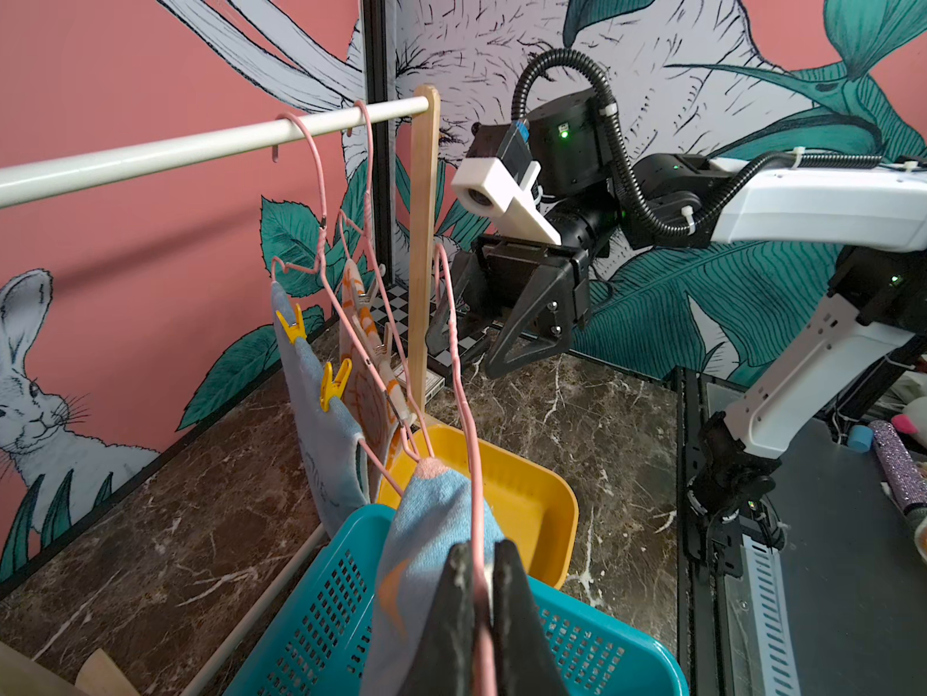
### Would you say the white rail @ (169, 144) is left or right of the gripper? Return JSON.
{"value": "left"}

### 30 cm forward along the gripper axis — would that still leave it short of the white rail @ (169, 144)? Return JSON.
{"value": false}

